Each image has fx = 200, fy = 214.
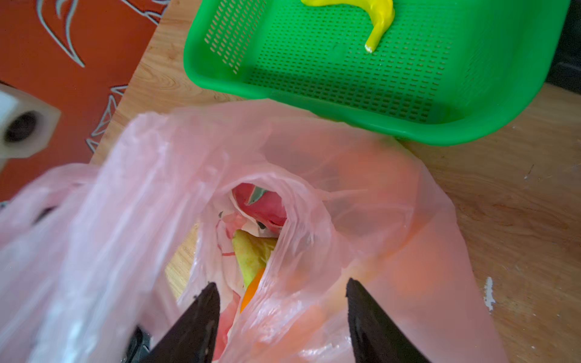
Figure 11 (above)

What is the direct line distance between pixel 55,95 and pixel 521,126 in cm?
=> About 78.3 centimetres.
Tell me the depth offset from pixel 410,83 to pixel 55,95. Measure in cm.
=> About 17.9 centimetres.
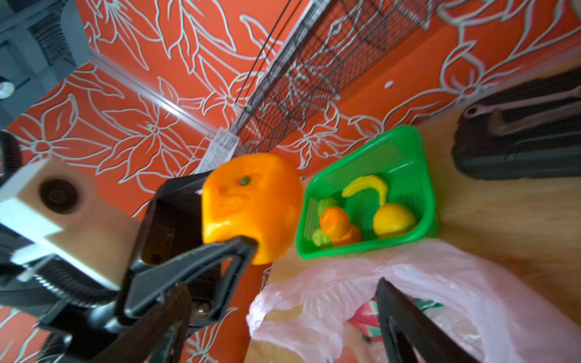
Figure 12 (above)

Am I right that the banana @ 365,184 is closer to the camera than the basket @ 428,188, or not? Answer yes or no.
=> No.
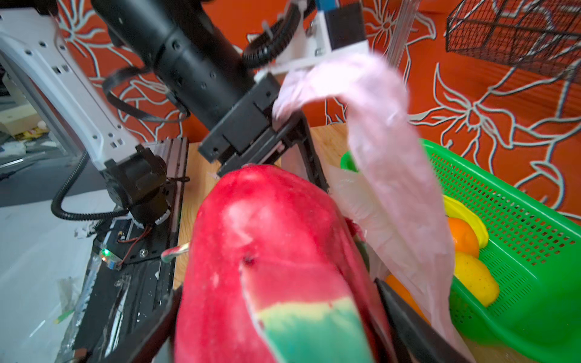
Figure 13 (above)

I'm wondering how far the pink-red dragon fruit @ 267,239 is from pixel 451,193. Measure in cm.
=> About 54.7 centimetres.
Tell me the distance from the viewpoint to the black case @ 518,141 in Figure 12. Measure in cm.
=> About 29.7 centimetres.
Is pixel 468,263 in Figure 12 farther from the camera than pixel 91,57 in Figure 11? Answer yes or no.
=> No.
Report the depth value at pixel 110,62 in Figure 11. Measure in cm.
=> About 49.3 centimetres.
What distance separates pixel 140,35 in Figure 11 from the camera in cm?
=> About 52.1 centimetres.
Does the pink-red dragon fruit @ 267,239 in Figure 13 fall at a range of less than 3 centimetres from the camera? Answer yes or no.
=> No.
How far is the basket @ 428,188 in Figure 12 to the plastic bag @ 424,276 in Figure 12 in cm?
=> About 15.1 centimetres.
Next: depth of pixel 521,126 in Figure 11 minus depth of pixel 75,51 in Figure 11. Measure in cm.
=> About -22.4 centimetres.
